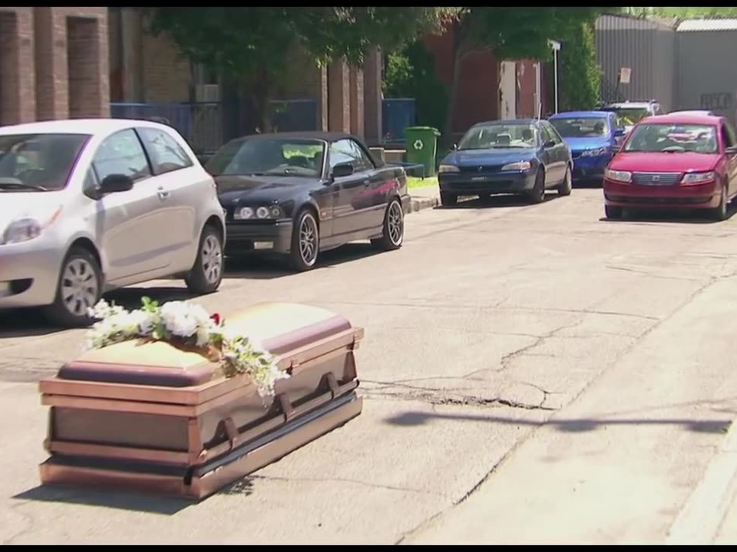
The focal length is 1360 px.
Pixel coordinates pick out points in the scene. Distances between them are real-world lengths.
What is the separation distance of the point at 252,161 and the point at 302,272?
175 centimetres

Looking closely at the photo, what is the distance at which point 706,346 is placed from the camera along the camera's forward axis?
34.0 ft

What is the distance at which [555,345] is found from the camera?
10352 millimetres

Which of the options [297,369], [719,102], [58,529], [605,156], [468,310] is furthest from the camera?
[719,102]

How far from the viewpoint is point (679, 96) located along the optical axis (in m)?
62.2

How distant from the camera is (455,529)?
6.04m

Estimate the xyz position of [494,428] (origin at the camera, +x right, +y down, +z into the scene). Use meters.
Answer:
(0.72, 0.88, 7.87)

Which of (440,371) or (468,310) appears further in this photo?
(468,310)

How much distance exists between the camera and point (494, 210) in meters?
23.6

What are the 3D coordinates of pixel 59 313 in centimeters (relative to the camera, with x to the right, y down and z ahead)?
(-242, 29, 1071)

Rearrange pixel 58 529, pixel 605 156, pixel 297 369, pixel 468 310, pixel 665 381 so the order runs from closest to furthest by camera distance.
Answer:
pixel 58 529, pixel 297 369, pixel 665 381, pixel 468 310, pixel 605 156

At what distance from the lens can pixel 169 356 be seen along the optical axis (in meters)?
6.43

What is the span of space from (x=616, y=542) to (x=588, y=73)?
1770 inches

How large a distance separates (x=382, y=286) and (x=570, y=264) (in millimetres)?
2936

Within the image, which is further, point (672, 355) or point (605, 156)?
point (605, 156)

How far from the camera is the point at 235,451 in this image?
6664 mm

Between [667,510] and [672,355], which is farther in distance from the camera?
[672,355]

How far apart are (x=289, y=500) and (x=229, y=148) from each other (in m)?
10.2

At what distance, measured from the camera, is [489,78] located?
4333 centimetres

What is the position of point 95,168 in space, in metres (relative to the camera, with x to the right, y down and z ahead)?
(-2.26, -0.89, 11.35)

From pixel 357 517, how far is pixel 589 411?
8.18 ft

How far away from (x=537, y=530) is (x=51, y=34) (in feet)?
54.8

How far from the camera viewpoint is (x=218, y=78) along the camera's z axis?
28.3m
